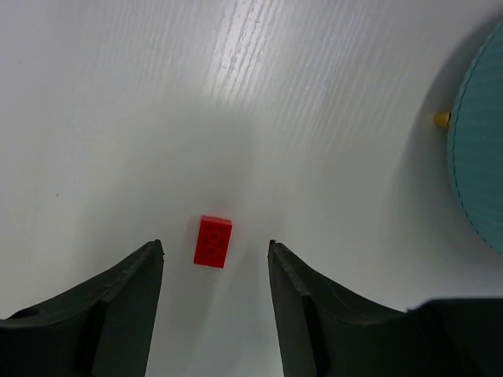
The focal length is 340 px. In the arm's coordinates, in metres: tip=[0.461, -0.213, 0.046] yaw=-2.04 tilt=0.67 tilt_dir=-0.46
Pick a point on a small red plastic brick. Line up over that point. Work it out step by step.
Small red plastic brick: pixel (215, 229)
Where the gripper would land: (216, 234)
Error right in the picture ≈ -0.001 m
Error up in the picture ≈ 0.002 m
Picture right, in the arm's axes = (cos(yaw), sin(yaw)) = (cos(-2.04), sin(-2.04)) = (-0.452, -0.892)
Picture up, in the arm's axes = (-sin(yaw), cos(yaw)) = (0.892, -0.452)
Move = error right * picture right + error up * picture up = -0.001 * (-0.452, -0.892) + 0.002 * (0.892, -0.452) = (0.002, 0.000) m
Goal = tip + move = (0.461, -0.213) + (0.002, 0.000) = (0.463, -0.213) m
Length of the move = sqrt(0.002^2 + 0.000^2) = 0.002 m
Lined up to begin with (within 0.02 m)? 0.002 < 0.02, so yes
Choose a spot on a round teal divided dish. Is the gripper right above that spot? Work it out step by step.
Round teal divided dish: pixel (474, 136)
Where the gripper would land: (216, 234)
Error right in the picture ≈ 0.108 m
Error up in the picture ≈ 0.048 m
Picture right, in the arm's axes = (cos(yaw), sin(yaw)) = (cos(-2.04), sin(-2.04)) = (-0.452, -0.892)
Picture up, in the arm's axes = (-sin(yaw), cos(yaw)) = (0.892, -0.452)
Move = error right * picture right + error up * picture up = 0.108 * (-0.452, -0.892) + 0.048 * (0.892, -0.452) = (-0.006, -0.118) m
Goal = tip + move = (0.461, -0.213) + (-0.006, -0.118) = (0.455, -0.331) m
Length of the move = sqrt((-0.006)^2 + (-0.118)^2) = 0.118 m
Lined up (within 0.02 m)? 0.118 >= 0.02, so no
